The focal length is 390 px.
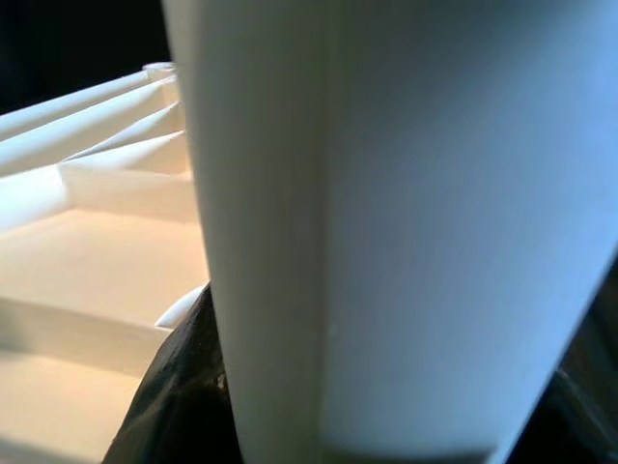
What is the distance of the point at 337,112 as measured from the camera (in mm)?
44

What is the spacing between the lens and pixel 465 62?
42mm

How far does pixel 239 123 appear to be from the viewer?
1.93 inches

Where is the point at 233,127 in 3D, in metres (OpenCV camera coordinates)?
(-0.010, -0.013, 0.050)

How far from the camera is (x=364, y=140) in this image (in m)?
0.045

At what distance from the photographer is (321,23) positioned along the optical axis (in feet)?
0.135

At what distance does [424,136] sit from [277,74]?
0.018 meters

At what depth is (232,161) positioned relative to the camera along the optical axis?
0.052 meters

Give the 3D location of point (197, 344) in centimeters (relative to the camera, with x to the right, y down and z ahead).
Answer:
(-1.8, 1.9, 6.3)

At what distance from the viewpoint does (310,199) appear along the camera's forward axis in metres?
0.049

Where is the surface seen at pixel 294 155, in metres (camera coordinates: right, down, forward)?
(-0.002, -0.009, 0.047)

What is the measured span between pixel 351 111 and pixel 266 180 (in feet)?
0.045

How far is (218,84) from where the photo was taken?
1.87 inches

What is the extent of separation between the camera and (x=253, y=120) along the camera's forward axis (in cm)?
4.8
